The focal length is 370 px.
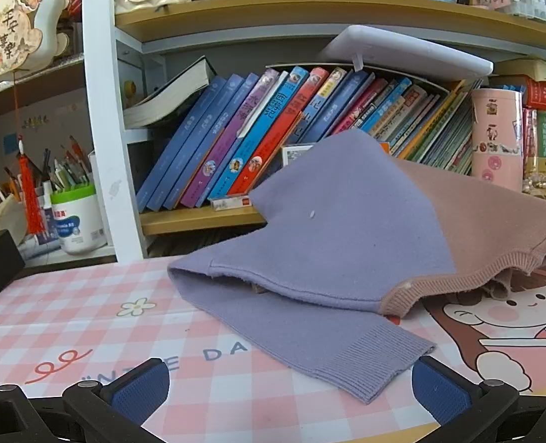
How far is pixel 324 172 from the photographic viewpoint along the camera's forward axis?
409 millimetres

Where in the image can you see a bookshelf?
[341,20]

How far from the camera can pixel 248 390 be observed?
8.45 inches

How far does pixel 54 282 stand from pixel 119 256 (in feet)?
0.325

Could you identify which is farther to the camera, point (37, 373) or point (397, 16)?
point (397, 16)

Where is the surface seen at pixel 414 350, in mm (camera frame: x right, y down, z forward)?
(94, 84, 226)

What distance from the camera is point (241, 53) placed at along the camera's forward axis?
2.017 ft

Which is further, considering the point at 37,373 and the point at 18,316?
the point at 18,316

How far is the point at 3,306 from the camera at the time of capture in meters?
0.371

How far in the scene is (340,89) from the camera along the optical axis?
52.5cm

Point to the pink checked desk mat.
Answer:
[41, 325]

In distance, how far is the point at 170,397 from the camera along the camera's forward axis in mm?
212

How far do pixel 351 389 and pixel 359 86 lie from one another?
1.457ft

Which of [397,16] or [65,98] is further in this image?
[65,98]

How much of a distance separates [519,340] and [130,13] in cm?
55.3

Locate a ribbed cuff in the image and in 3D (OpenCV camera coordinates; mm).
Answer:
(371, 365), at (62, 90, 217)

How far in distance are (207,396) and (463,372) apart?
164mm

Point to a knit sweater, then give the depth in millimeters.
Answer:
(356, 235), 335 millimeters

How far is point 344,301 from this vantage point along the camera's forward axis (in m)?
0.281

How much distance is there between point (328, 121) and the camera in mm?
533

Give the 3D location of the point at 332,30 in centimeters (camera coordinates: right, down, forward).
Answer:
(8.9, -30.6, 53.4)
